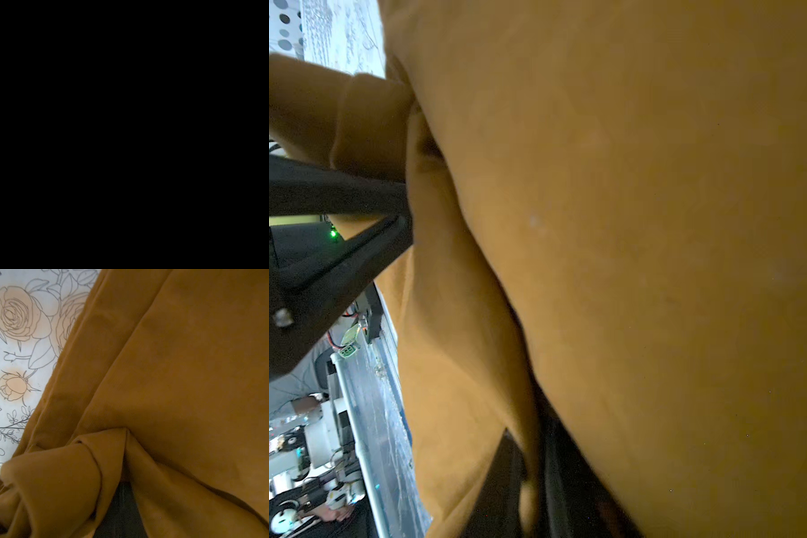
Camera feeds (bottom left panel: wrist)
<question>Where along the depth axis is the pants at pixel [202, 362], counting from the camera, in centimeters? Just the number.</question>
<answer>7.8</answer>
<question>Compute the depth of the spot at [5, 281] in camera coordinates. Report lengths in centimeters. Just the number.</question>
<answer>6.9</answer>
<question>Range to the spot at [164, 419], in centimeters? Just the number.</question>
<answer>8.2</answer>
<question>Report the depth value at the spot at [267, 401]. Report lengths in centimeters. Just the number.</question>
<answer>8.4</answer>
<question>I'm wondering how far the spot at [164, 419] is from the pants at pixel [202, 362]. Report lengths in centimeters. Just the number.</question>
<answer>3.2</answer>
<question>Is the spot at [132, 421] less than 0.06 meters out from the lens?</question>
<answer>no</answer>
